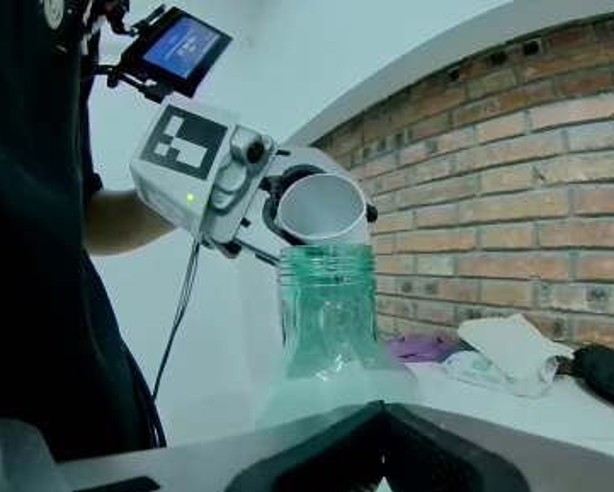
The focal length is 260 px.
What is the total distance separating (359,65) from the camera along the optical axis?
0.606 meters

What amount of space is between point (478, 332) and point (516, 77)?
54.2cm

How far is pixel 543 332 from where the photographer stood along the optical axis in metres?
0.323

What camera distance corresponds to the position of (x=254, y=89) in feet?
4.422

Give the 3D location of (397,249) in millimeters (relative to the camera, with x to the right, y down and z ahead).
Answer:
(244, 7, 669)

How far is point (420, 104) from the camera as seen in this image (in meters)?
0.603

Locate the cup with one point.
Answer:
(320, 205)

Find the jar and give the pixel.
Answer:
(329, 310)

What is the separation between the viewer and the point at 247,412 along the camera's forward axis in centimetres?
38.7

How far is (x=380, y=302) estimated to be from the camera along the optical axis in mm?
725

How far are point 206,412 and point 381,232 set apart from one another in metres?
0.607

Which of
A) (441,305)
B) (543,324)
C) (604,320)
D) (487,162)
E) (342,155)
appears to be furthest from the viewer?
(342,155)

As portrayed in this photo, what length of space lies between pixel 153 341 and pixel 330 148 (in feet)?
4.090

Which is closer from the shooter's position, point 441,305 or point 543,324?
point 543,324

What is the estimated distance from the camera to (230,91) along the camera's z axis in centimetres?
146.4

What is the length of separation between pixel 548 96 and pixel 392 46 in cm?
36.2

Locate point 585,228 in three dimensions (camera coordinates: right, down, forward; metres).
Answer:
(0.462, -0.045, 0.271)

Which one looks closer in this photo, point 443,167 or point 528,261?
point 528,261

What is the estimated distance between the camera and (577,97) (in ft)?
0.895
